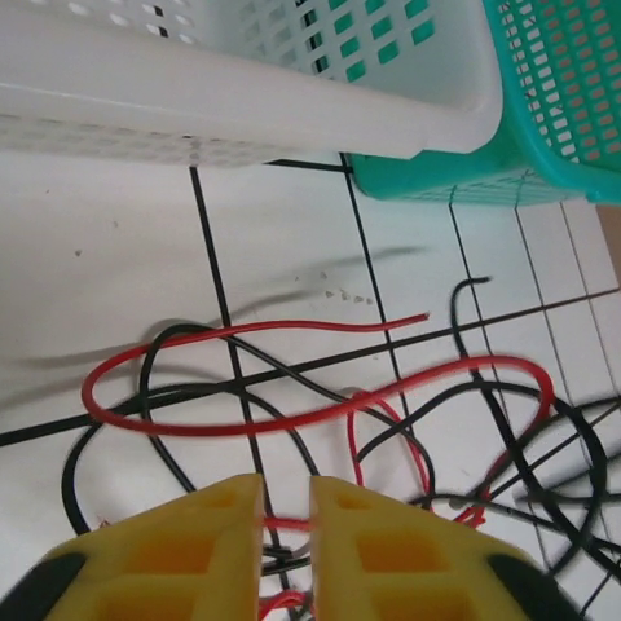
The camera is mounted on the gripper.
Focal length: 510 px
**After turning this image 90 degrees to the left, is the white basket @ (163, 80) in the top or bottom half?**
bottom

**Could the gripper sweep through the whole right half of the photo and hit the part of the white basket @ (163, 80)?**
no

